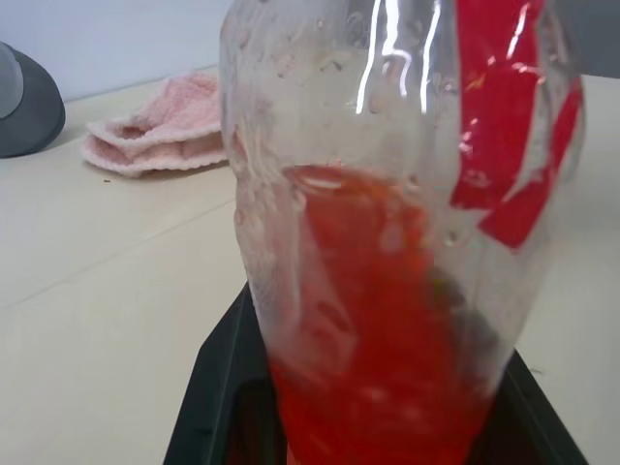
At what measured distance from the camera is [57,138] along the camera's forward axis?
0.428 metres

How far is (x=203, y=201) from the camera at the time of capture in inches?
12.07

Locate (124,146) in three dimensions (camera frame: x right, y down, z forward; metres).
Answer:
(-0.159, -0.076, 0.328)

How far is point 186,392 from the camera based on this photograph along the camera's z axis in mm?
62

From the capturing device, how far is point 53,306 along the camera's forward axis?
22.1 centimetres

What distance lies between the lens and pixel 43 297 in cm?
22.6

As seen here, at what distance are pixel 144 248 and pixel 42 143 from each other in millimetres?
240

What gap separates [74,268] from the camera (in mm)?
247

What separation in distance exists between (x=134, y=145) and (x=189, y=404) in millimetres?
315

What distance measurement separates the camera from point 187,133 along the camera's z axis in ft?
1.067

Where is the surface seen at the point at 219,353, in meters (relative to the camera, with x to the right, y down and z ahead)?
(-0.016, 0.021, 0.067)

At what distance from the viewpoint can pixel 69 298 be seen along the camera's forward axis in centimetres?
22.5

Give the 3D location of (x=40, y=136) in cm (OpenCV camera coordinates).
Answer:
(-27.9, -10.3, 39.2)

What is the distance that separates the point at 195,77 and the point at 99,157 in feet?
0.439

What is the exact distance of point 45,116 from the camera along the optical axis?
39.1cm
